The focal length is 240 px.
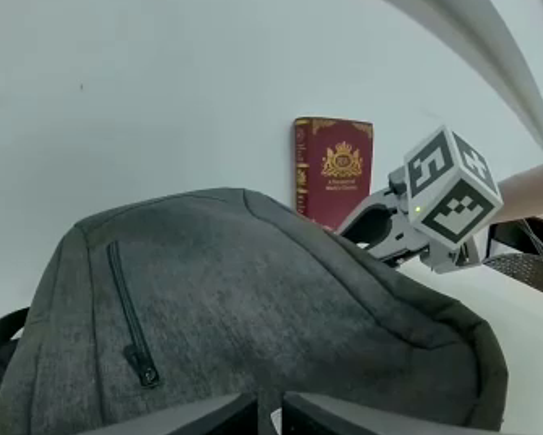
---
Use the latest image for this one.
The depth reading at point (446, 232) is 19.8 centimetres.
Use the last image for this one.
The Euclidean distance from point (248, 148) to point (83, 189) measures 27.5 centimetres.
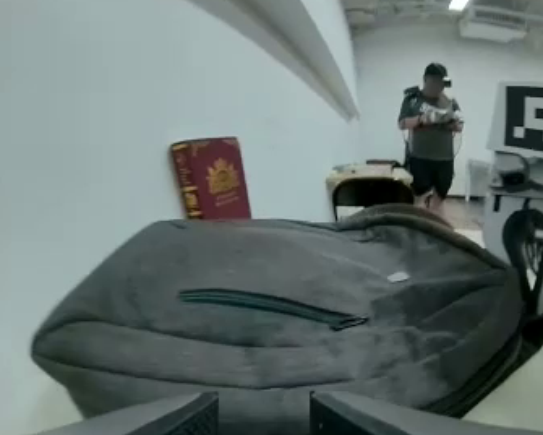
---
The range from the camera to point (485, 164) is 286.4 centimetres.
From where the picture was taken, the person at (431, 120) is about 170.8 centimetres away.
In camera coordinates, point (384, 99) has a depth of 364.3 centimetres.
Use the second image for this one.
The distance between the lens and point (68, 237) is 26.8 centimetres.
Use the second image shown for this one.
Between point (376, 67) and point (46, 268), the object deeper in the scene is point (376, 67).
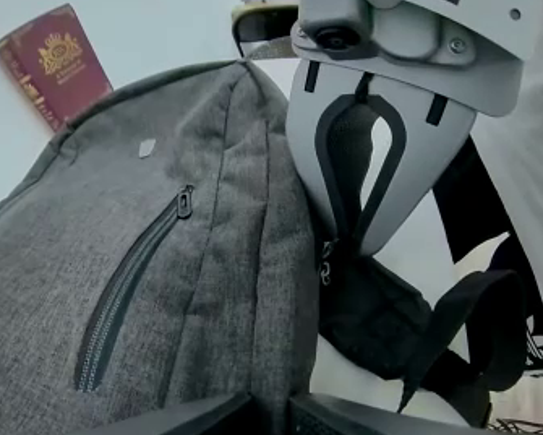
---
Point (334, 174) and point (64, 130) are 32.8 centimetres apart.
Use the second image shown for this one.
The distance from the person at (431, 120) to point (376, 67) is 263.8 centimetres.
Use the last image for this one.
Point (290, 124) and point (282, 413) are 15.0 centimetres apart.
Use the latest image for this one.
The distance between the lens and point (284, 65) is 43.7 centimetres.
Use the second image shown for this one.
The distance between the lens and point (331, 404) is 6.9 centimetres.
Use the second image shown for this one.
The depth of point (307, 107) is 142.3 centimetres.
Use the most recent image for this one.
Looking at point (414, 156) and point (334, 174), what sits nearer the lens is point (414, 156).
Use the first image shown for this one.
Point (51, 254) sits 30.4 centimetres from the camera.
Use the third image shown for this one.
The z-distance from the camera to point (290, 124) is 14.4 centimetres.
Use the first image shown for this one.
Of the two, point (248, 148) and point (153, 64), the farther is point (248, 148).
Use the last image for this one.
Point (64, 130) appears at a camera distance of 25.7 centimetres.
